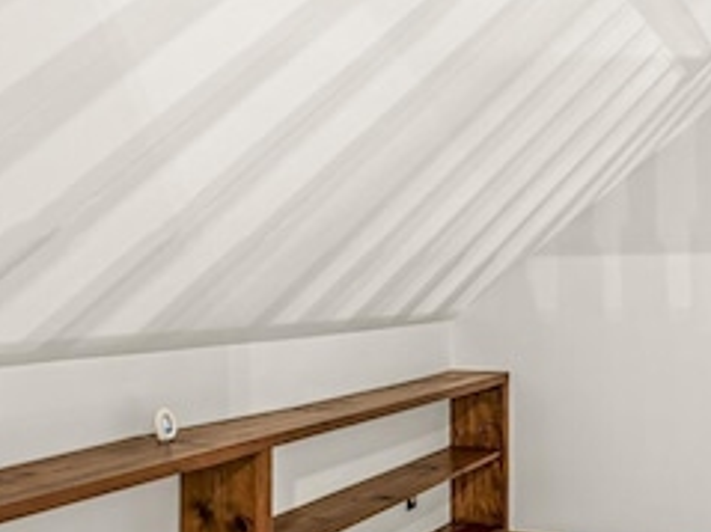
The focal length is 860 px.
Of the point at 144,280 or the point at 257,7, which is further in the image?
the point at 144,280

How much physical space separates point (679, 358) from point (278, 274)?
1800mm

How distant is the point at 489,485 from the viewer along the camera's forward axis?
12.3ft

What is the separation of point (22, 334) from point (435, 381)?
1806 millimetres

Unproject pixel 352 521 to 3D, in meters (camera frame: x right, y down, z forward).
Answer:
(0.01, 0.82, 2.81)

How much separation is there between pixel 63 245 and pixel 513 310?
2327 mm

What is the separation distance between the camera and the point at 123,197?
1.73 meters

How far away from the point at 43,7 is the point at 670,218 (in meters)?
2.70

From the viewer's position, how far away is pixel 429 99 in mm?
1999

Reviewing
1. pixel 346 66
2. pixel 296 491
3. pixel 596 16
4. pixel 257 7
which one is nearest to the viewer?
pixel 257 7

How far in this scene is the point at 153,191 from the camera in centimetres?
176

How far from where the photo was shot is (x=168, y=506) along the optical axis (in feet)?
8.30

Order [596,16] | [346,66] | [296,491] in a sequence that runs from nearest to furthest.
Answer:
[346,66], [596,16], [296,491]

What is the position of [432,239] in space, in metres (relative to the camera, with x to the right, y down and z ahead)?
(0.27, -0.09, 2.84)

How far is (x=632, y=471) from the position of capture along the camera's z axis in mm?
3422

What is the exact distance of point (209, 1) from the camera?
54.8 inches

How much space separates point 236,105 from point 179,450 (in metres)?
0.96

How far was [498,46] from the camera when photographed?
1935 mm

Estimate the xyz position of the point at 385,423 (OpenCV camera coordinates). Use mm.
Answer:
(137, 621, 3431)

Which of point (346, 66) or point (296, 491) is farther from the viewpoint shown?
point (296, 491)

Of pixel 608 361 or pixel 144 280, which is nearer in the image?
pixel 144 280

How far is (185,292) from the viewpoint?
224 cm

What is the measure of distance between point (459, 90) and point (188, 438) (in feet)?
3.78
